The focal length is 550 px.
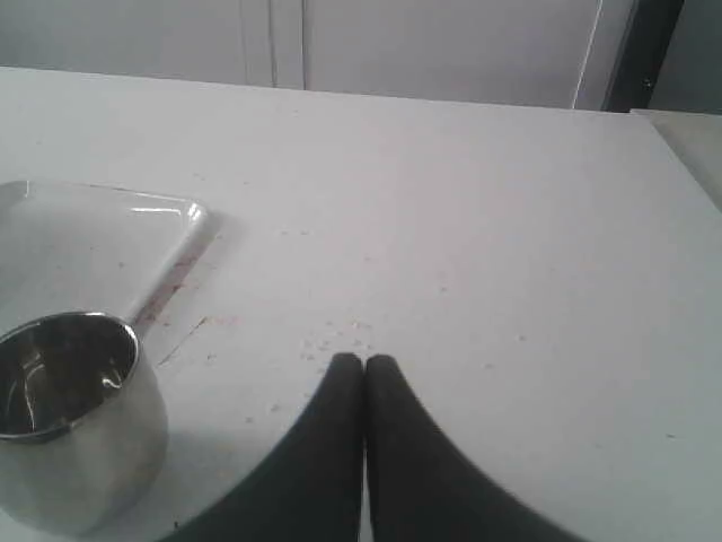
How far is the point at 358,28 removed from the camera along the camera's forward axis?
84.1 cm

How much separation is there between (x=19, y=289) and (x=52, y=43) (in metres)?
0.701

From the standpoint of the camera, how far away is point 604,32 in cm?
81.3

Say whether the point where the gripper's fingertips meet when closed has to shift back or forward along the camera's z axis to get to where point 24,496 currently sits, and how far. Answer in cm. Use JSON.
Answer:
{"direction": "forward", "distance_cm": 11.4}

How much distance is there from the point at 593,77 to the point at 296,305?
2.244 feet

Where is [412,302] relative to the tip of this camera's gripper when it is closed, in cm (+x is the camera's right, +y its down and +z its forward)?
(3.7, 0.7, 26.7)

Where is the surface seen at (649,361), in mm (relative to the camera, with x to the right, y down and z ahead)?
(182, 73, 353)

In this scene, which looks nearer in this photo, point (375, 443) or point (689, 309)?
point (375, 443)

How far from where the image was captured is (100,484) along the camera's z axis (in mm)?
251

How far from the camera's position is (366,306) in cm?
38.0

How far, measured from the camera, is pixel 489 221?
0.479m

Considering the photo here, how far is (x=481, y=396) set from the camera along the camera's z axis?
32.2cm

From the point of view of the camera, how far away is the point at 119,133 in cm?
60.1

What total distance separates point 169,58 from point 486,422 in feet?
2.661

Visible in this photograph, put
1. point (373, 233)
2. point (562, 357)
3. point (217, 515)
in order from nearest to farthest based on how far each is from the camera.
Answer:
point (217, 515)
point (562, 357)
point (373, 233)

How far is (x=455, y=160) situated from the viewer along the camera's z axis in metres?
0.575

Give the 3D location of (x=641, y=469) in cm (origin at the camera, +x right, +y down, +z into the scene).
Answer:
(14.6, 11.5, 29.1)

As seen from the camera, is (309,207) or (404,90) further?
(404,90)

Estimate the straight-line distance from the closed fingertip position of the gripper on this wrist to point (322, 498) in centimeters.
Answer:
5.6

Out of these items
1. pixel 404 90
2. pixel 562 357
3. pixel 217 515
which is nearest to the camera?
pixel 217 515

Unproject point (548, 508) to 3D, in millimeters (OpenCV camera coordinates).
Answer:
(91, 125, 268)

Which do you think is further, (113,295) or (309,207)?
(309,207)

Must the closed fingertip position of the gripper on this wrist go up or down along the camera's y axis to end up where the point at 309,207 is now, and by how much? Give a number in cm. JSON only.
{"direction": "up", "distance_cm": 6.6}

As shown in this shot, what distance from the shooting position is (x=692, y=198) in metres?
0.529

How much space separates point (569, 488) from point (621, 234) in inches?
10.18

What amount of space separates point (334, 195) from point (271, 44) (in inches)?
18.33

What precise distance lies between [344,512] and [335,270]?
0.341 m
